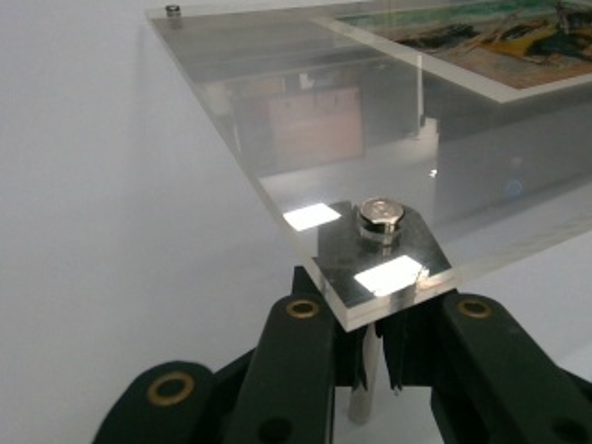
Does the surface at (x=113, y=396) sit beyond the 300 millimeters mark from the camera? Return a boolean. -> false
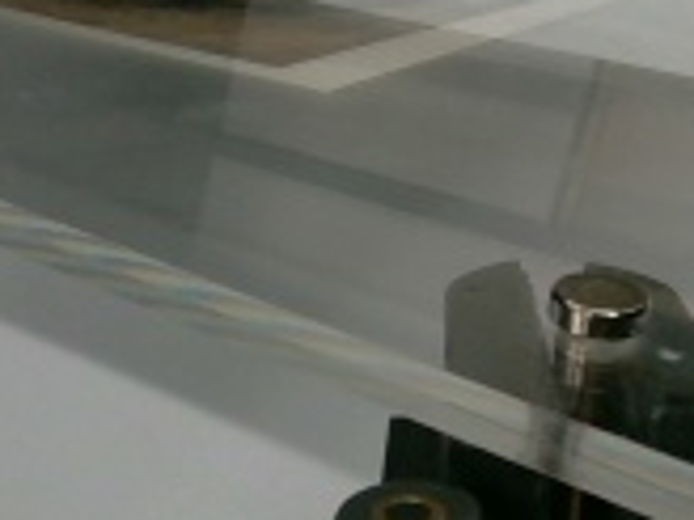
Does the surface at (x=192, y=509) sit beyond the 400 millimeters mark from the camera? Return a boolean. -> false
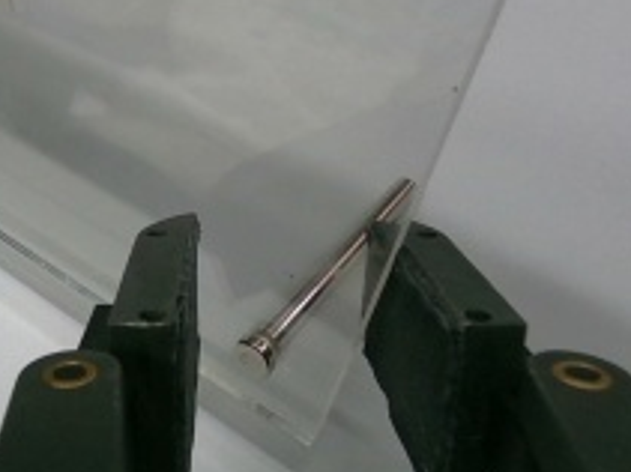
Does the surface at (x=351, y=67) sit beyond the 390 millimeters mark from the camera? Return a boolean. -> false
